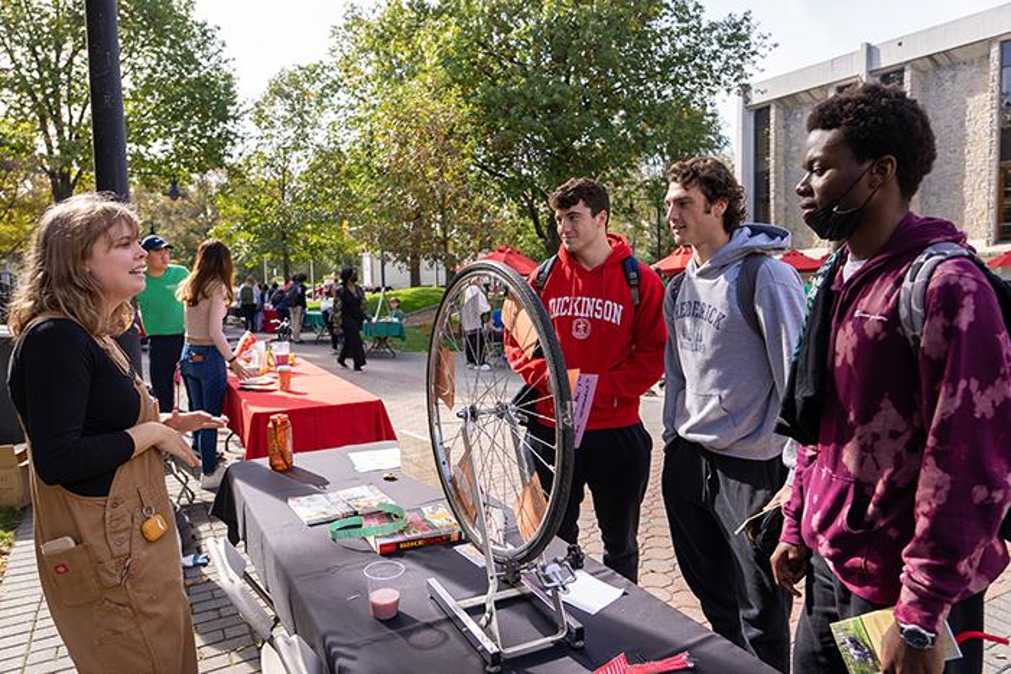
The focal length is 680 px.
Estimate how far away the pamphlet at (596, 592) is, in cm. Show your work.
Edges: (574, 572), (622, 595)
Real size ≈ 15.1 cm
Size in the image = √((622 − 574)² + (595 − 572)²) = 53 px
Depth = focal length × real size ÷ size in the image = 680 × 15.1 ÷ 53 = 193.7 cm
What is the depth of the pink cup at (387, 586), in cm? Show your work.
Edges: (386, 559), (377, 620)
Real size ≈ 17.9 cm
Size in the image = √((386 − 377)² + (620 − 559)²) = 62 px
Depth = focal length × real size ÷ size in the image = 680 × 17.9 ÷ 62 = 196.3 cm
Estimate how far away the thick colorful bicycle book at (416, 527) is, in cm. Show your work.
Edges: (366, 541), (458, 525)
Real size ≈ 32.7 cm
Size in the image = √((458 − 366)² + (541 − 525)²) = 93 px
Depth = focal length × real size ÷ size in the image = 680 × 32.7 ÷ 93 = 239.1 cm
